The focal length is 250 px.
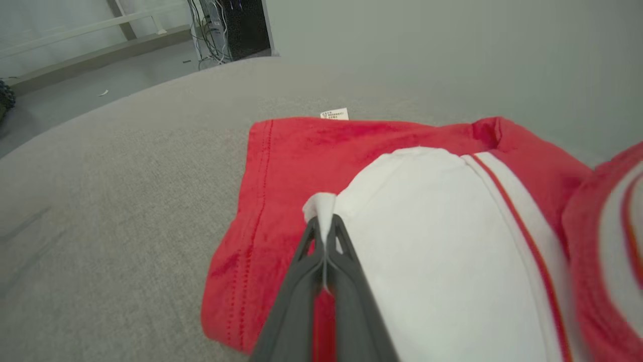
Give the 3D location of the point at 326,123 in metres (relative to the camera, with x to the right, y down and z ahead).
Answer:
(0.004, -0.064, 0.205)

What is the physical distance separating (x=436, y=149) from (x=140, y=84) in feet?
5.82

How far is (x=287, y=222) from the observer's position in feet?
0.46

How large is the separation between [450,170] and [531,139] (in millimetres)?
70

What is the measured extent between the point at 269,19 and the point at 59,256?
92.4cm

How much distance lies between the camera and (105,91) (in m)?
1.39

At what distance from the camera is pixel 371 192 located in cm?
13.5

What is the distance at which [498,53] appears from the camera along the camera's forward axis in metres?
0.42

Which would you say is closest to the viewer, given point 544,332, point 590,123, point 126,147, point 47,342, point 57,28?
point 544,332

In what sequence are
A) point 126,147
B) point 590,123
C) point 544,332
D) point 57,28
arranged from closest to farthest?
point 544,332 < point 126,147 < point 590,123 < point 57,28

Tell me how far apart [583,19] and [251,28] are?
1569mm

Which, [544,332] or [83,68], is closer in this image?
[544,332]

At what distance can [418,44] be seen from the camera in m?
0.51

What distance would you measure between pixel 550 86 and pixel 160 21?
2433 mm

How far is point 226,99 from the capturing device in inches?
11.39

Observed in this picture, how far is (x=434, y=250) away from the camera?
4.38 inches

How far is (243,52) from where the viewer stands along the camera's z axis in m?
1.48

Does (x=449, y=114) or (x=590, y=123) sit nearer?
(x=449, y=114)

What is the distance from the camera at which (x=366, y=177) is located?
143 millimetres

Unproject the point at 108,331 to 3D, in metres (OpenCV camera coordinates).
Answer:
(-0.103, 0.063, 0.116)

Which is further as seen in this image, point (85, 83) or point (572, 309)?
point (85, 83)

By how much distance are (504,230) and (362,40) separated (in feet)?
2.10

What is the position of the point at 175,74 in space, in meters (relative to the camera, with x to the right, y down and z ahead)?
(-0.861, -0.751, 1.446)
